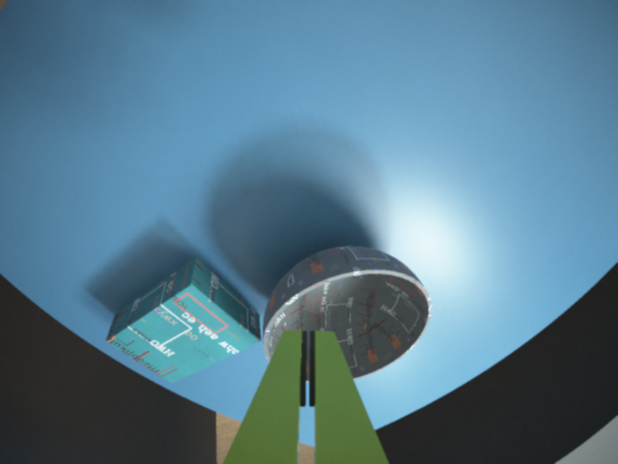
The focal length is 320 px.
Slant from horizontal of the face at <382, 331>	66°
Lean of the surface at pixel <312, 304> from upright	90°
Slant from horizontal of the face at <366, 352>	77°
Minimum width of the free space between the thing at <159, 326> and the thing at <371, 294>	0.9 cm
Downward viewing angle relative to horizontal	56°
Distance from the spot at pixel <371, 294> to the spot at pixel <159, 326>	16.5 cm
